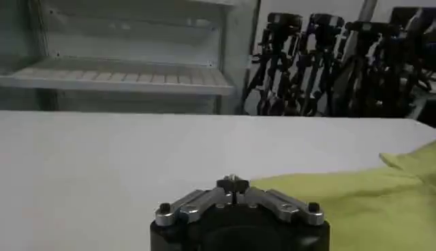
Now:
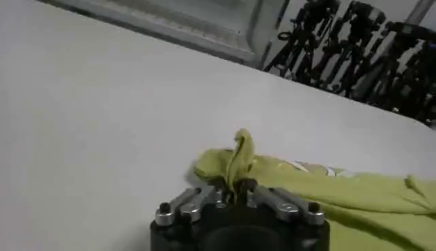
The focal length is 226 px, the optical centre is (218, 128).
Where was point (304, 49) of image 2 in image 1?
[278, 69]
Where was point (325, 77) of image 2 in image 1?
[305, 87]
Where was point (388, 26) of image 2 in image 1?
[348, 26]
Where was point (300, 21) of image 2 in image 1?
[268, 43]
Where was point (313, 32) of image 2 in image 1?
[283, 50]
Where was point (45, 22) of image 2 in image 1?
[8, 138]
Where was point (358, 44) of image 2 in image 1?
[326, 50]
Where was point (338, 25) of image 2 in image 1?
[304, 39]
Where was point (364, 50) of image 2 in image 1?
[333, 53]
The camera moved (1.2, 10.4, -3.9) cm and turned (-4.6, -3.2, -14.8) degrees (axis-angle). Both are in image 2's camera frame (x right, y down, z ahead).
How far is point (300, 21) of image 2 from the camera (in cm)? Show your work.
Match in image 1: (268, 43)
Lens distortion: small
With the camera's turn undone = (268, 43) rotated by (4.6, 3.2, 14.8) degrees = (307, 38)
Disparity in y = 38 - 21 = 17 px
Pixels from centre = 38 - 128 = -90 px
Depth = (focal length * move down - pixels from centre * move ahead) / disparity = (226 * 10.4 - (-90) * (-3.9)) / 17 = (2350.4 - 351) / 17 = 1999.4 / 17 = 117.6 cm
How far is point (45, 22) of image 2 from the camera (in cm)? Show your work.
Match in image 1: (8, 138)
Lens distortion: small
With the camera's turn undone = (8, 138) rotated by (4.6, 3.2, 14.8) degrees = (35, 70)
Disparity in y = 70 - 22 = 48 px
Pixels from centre = 70 - 128 = -58 px
Depth = (focal length * move down - pixels from centre * move ahead) / disparity = (226 * 10.4 - (-58) * (-3.9)) / 48 = (2350.4 - 226.2) / 48 = 2124.2 / 48 = 44.3 cm
